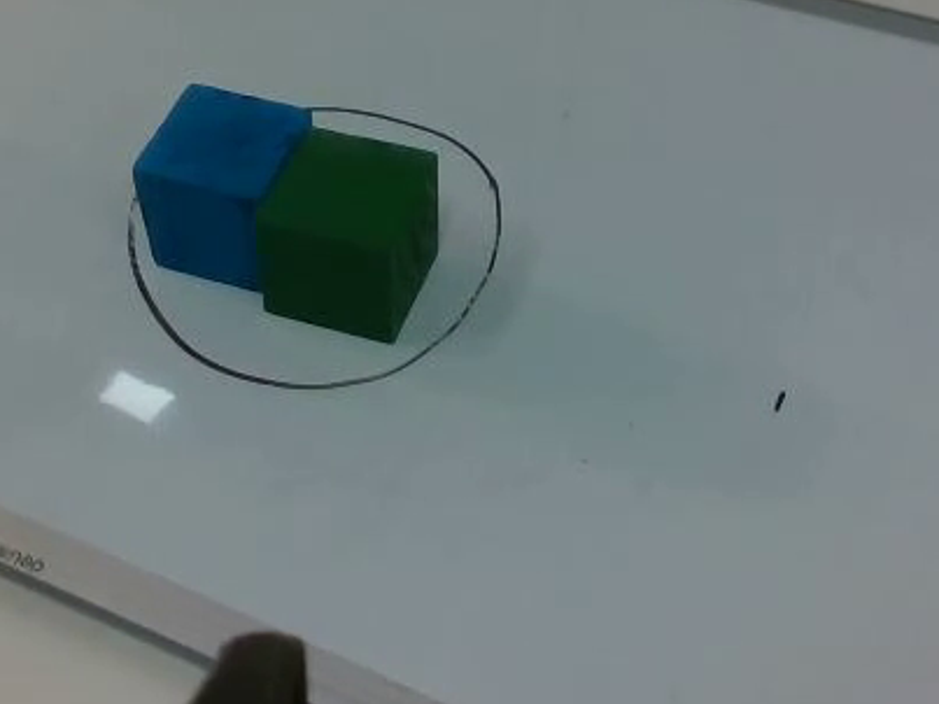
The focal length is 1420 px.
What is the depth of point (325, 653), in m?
0.416
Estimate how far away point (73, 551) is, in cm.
44.5
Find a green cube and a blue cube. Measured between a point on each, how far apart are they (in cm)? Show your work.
Green cube: at (350, 215), depth ≈ 46.6 cm
Blue cube: at (210, 164), depth ≈ 48.3 cm
Offset across the image ≈ 5.1 cm
Depth offset = 48.3 − 46.6 = 1.7 cm
Distance = √(offset across the image² + depth offset²) = √(5.1² + 1.7²) = 5.4 cm
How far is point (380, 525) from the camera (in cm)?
44.5
